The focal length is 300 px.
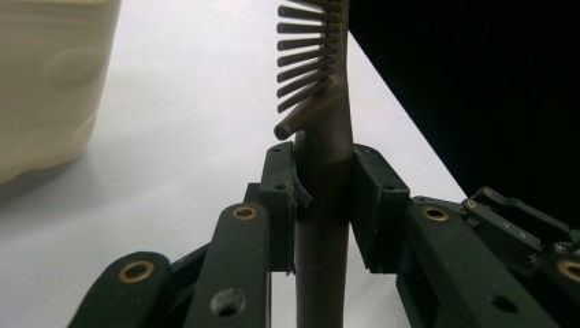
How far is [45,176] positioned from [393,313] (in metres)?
0.261

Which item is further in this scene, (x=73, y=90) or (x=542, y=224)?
(x=542, y=224)

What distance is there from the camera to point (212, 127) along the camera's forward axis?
0.747ft

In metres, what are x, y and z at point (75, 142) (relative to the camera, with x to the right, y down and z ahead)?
(-0.105, -0.010, 0.145)

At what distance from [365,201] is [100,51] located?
0.102m

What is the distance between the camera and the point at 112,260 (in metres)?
0.150

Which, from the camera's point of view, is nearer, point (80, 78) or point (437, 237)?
point (437, 237)

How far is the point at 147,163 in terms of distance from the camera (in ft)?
0.606

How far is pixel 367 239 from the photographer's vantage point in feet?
0.279

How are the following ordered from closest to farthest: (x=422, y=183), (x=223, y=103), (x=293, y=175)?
(x=293, y=175) → (x=223, y=103) → (x=422, y=183)

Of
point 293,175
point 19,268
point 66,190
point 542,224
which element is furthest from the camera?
point 542,224

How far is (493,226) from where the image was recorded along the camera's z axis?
18.4 cm

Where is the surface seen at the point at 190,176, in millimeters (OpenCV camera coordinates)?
(-65, 9, 197)

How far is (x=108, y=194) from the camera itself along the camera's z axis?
163 mm

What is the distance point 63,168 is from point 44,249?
1.67 inches

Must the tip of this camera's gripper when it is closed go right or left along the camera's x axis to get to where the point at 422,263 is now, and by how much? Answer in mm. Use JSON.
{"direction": "right", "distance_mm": 18}

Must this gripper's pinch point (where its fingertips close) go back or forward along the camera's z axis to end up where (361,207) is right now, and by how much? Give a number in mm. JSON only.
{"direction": "back", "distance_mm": 24}

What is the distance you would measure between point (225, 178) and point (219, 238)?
6.00 inches

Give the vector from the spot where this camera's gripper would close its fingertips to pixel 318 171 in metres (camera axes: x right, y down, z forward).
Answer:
(-0.001, -0.004, -0.019)

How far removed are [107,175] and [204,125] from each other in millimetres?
78

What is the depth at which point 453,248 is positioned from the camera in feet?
0.198

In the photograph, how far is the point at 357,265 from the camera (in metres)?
0.249

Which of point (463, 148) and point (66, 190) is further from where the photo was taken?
point (463, 148)

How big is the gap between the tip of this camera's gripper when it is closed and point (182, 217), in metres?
0.106

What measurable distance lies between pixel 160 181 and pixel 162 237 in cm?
3.5

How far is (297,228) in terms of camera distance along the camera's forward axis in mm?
101

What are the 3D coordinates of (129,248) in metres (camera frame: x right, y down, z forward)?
(-0.085, 0.045, 0.157)
